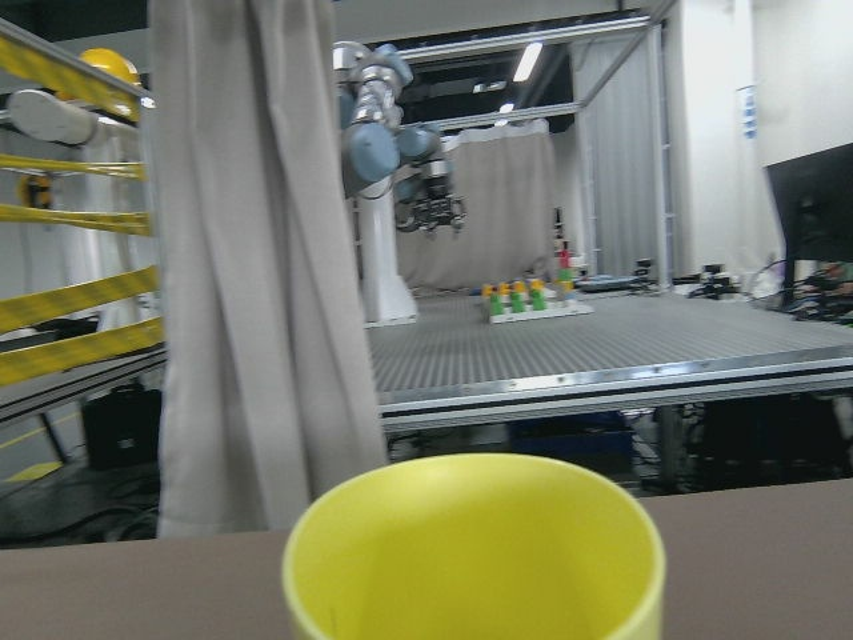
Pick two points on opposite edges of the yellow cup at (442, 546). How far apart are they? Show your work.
True span ≈ 7.3 cm
Edges: (287, 546), (661, 546)
Apparent span = 661 − 287 = 374 px
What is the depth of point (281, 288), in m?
1.004
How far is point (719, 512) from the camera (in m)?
0.437
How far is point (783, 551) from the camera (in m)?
0.376
